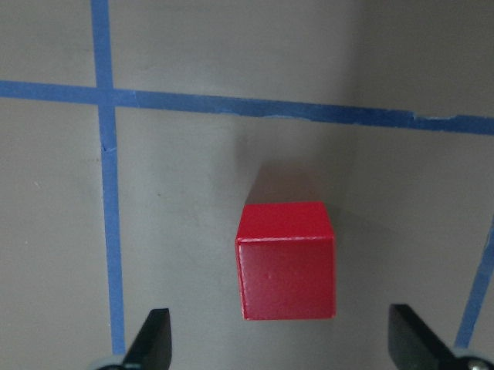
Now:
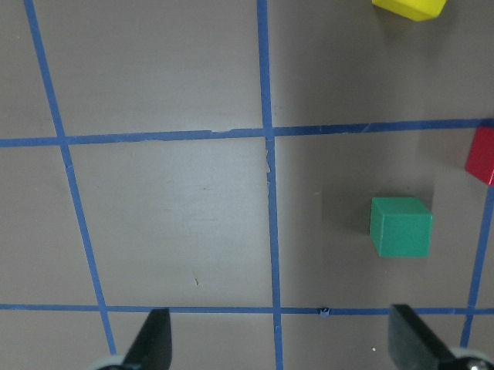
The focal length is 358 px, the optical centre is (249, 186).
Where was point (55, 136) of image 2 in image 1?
[92, 85]
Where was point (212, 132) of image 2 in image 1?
[414, 116]
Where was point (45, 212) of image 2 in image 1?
[46, 229]
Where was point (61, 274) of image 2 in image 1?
[58, 339]
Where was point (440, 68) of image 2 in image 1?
out of view
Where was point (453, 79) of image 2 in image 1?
out of view
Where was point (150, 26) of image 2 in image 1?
out of view
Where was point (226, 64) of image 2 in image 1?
out of view
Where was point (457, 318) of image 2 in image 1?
out of view
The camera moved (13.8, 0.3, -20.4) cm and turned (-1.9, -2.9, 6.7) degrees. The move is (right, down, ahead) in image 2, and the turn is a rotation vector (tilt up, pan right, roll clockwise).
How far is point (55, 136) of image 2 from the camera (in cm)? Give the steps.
In image 1: (92, 85)
Lens distortion: small
With the camera's turn undone = (92, 85) rotated by (1.9, 2.9, -6.7) degrees = (101, 92)
Shift in x = 101 - 55 = 46 px
Pixels from centre = 101 - 249 = -148 px
Depth = (focal length * move right - pixels from centre * move ahead) / shift = (358 * 13.8 - (-148) * (-20.4)) / 46 = (4940.4 - 3019.2) / 46 = 1921.2 / 46 = 41.8 cm
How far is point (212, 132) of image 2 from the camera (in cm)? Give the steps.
In image 1: (414, 116)
Lens distortion: small
With the camera's turn undone = (414, 116) rotated by (1.9, 2.9, -6.7) degrees = (428, 81)
Shift in x = 428 - 212 = 216 px
Pixels from centre = 428 - 249 = 179 px
Depth = (focal length * move right - pixels from centre * move ahead) / shift = (358 * 13.8 - 179 * (-20.4)) / 216 = (4940.4 - (-3651.6)) / 216 = 8592 / 216 = 39.8 cm
